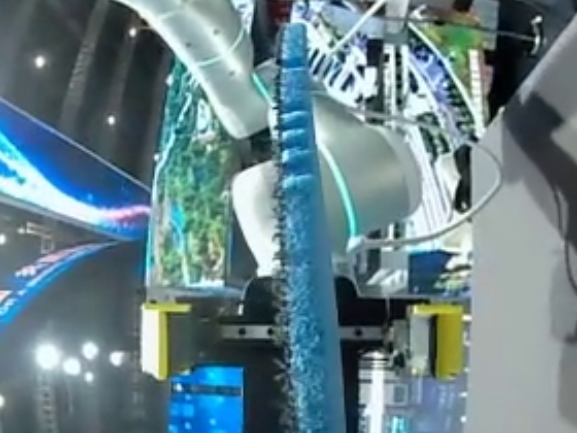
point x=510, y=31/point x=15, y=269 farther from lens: point x=15, y=269
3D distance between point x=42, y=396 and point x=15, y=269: 153 cm
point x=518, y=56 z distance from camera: 231 cm
